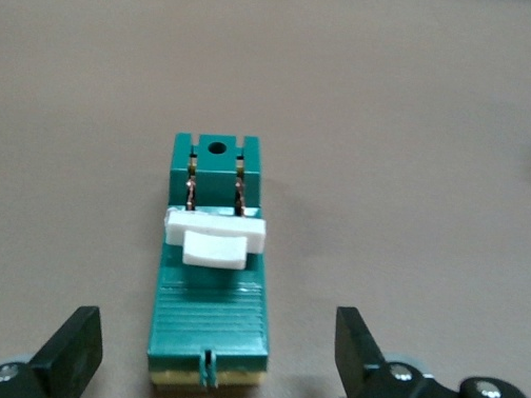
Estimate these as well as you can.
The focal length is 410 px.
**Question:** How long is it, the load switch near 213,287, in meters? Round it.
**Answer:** I'd put the load switch near 213,287 at 0.11 m.

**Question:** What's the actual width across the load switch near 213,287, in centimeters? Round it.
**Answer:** 4 cm or so.

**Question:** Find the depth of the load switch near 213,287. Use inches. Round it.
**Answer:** Close to 6 in.

